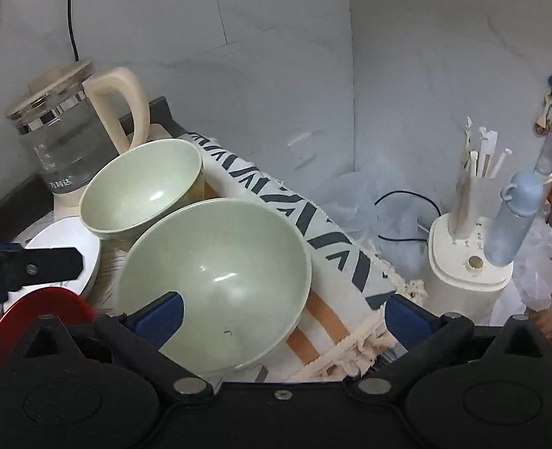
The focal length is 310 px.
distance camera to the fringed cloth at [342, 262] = 29.4 cm
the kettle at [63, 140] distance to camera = 33.3 cm
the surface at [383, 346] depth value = 26.3 cm
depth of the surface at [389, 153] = 95.3 cm
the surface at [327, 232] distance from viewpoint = 32.1 cm
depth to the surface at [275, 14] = 61.6 cm
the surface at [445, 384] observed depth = 5.1 cm
